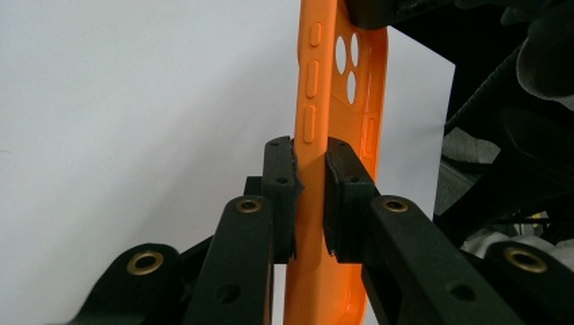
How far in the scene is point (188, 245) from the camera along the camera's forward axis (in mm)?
198

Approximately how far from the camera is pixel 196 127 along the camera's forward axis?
0.25 meters

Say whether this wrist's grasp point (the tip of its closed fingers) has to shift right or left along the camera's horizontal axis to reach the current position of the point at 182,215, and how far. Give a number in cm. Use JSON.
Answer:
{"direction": "left", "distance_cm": 8.3}

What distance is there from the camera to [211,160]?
23.6 centimetres

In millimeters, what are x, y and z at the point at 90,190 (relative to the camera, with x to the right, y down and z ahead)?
(-131, 19, 195)

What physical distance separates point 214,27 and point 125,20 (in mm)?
86

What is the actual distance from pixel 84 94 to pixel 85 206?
95 mm

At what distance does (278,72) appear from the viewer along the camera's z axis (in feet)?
1.03

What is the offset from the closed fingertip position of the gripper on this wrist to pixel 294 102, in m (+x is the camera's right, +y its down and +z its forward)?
(-0.002, -0.063, 0.187)

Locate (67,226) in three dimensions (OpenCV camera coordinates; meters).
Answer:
(-0.136, 0.040, 0.180)

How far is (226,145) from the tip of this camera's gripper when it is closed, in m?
0.15

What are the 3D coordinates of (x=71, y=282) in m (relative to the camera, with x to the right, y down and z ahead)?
(-0.124, 0.069, 0.167)

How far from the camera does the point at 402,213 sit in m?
0.07

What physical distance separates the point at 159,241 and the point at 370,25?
0.18 meters

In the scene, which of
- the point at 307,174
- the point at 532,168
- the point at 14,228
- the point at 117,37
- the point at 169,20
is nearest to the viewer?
the point at 307,174

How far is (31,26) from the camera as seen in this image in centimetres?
24.1

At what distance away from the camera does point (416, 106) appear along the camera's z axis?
36.8 centimetres

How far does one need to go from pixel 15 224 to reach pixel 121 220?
0.06 metres

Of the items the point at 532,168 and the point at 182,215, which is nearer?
the point at 182,215

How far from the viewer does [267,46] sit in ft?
1.08

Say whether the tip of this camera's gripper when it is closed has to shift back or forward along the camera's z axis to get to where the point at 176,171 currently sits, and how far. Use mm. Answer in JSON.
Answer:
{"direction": "forward", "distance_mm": 110}

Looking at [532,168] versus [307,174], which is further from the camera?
[532,168]

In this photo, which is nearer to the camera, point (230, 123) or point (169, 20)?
point (230, 123)

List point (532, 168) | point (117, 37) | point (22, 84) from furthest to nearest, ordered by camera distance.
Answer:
1. point (532, 168)
2. point (117, 37)
3. point (22, 84)

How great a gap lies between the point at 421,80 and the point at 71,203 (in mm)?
414

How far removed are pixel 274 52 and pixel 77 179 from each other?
0.746ft

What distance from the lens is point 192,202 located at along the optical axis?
21.4 cm
